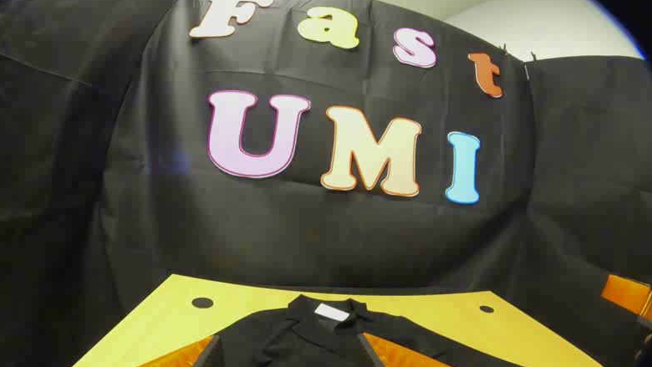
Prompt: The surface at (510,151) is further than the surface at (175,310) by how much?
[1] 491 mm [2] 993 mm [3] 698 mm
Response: [1]

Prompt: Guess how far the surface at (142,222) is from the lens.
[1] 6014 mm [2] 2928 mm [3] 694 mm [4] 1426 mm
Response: [3]

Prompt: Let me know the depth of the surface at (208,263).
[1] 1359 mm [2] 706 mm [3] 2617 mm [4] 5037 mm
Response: [2]

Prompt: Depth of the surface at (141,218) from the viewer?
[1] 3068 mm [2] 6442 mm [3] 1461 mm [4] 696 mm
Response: [4]

